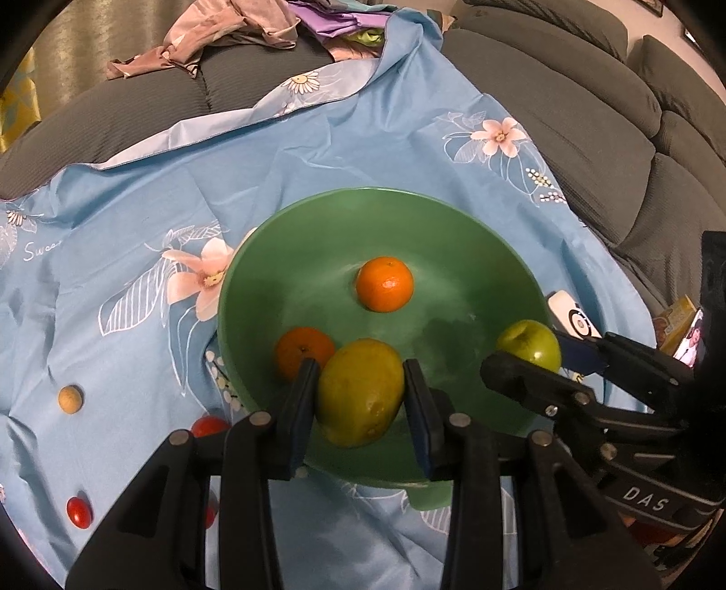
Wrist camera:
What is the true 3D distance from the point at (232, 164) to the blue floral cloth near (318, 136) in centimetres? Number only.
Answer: 13.3
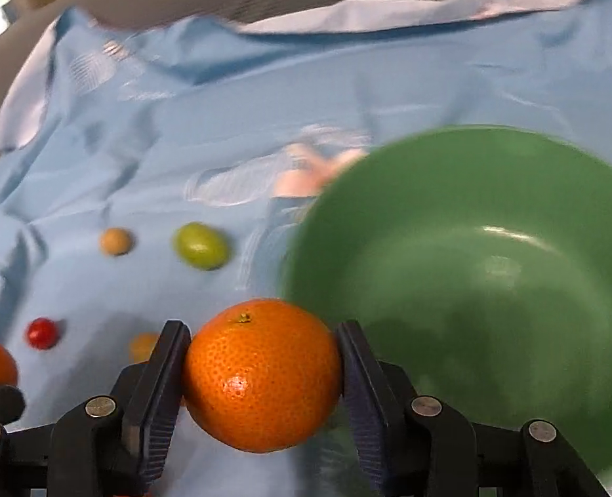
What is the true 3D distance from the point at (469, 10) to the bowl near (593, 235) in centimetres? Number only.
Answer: 37.0
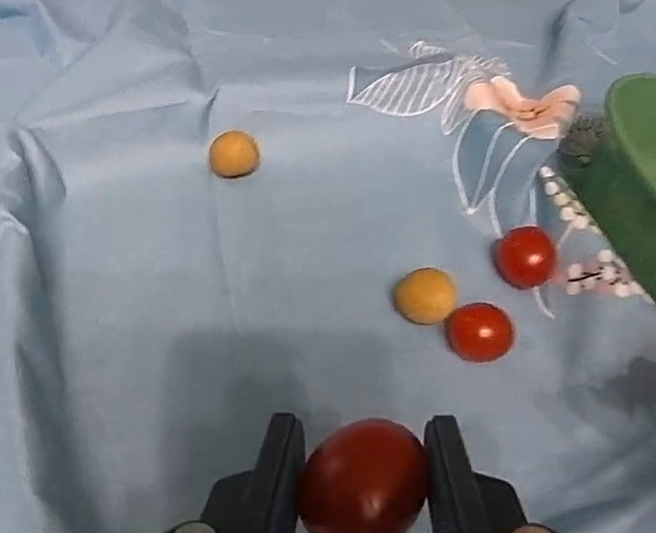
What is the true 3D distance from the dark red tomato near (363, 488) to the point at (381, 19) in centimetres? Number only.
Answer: 42.4
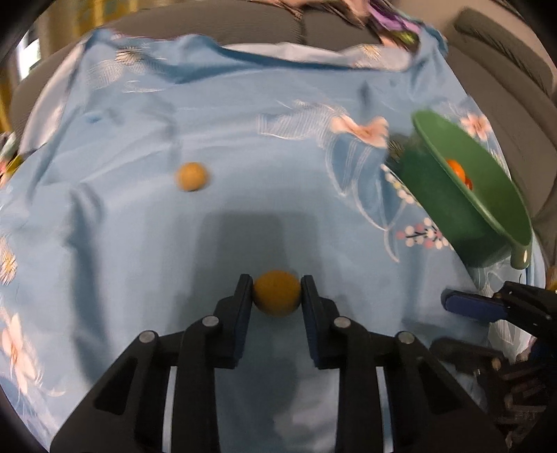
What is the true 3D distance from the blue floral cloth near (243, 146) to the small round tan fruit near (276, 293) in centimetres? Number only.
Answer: 14.1
